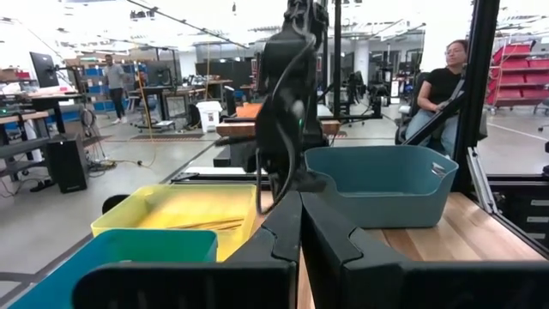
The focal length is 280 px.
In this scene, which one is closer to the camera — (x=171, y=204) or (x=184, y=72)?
(x=171, y=204)

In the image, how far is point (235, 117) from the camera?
2049mm

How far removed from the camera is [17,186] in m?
3.284

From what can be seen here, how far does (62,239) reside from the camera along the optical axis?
2.145 metres

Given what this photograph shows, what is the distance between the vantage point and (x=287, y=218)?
8.0 centimetres

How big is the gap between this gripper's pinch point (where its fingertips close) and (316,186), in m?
0.310

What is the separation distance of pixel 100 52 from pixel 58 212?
382.4 centimetres

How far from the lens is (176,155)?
14.312 feet

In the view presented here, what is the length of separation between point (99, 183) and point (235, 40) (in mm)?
3415

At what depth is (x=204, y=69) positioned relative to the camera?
5.442m

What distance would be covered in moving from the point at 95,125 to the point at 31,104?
1770mm

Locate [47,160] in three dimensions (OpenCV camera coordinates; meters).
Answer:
(-2.505, 0.035, 3.009)

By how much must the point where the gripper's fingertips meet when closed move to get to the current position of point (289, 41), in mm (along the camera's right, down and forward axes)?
(9, -183, 285)

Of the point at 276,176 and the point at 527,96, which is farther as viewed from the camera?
the point at 527,96

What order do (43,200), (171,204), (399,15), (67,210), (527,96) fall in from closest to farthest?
(171,204) < (67,210) < (43,200) < (399,15) < (527,96)

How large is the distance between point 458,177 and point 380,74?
458.0cm

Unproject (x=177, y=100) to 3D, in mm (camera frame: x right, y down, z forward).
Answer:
(-2108, -1200, 5943)

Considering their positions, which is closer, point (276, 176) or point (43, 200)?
point (276, 176)

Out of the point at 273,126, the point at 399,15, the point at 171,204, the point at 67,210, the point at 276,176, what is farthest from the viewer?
the point at 399,15

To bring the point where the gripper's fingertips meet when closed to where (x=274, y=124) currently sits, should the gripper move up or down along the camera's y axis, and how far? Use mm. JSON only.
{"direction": "up", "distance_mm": 59}

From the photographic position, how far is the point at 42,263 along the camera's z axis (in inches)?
73.54

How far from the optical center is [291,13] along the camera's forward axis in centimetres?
48.9

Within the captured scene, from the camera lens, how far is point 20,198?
296.9cm

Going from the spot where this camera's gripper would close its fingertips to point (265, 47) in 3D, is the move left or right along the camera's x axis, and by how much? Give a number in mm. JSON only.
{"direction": "left", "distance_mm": 25}

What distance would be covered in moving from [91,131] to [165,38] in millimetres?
2164

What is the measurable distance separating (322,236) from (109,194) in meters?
3.476

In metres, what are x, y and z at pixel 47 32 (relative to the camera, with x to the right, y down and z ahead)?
(-3.927, -2.139, 4.719)
